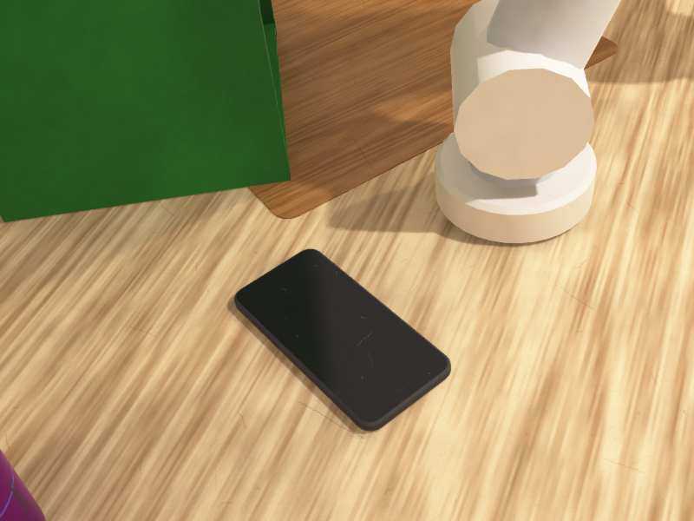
distance from the phone at (343, 339) to the point at (674, 517): 22 centimetres.
distance from the point at (265, 333) to the point at (544, 186): 22 centimetres.
distance from the point at (219, 499) to the point at (104, 320): 17 centimetres.
distance from the point at (454, 162) to the point at (584, 418): 22 centimetres.
distance from camera to the phone at (343, 339): 57 centimetres.
depth of the point at (265, 333): 59 centimetres.
front-most of the point at (454, 162), the point at (674, 517): The point at (674, 517).
